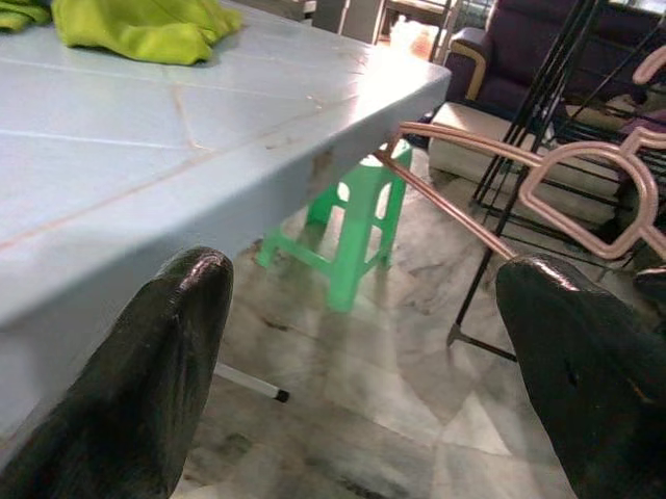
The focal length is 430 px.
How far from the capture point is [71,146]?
0.200 m

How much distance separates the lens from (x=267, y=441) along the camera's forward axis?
2.812ft

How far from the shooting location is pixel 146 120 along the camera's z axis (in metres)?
0.242

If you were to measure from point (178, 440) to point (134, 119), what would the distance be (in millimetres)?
219

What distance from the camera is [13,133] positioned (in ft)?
0.665

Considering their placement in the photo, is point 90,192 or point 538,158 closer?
point 90,192

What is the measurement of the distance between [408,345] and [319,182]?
0.928 m

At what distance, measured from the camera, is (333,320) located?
45.24 inches

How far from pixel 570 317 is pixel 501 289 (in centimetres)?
2.9

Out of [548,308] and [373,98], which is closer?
[548,308]

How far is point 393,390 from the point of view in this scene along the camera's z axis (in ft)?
3.335

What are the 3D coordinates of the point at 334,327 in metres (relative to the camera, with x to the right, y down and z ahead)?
(-0.008, 0.214, 1.130)

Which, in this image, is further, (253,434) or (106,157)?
(253,434)

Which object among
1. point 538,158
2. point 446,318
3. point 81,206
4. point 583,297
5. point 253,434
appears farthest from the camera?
point 446,318

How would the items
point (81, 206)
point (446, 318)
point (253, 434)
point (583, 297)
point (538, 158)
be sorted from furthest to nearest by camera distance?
point (446, 318) > point (253, 434) > point (538, 158) > point (81, 206) > point (583, 297)

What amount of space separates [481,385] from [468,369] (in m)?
0.050

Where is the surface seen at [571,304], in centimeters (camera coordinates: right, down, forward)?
(4.1, 1.0, 7.4)

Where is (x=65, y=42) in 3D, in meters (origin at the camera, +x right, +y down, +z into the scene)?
(-0.204, -0.155, 0.313)

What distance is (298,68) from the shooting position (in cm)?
41.6

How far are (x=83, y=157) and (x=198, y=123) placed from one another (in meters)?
0.075

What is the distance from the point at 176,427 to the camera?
0.229ft

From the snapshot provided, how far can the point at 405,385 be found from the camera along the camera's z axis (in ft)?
3.393

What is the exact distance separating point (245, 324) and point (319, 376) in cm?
23.4
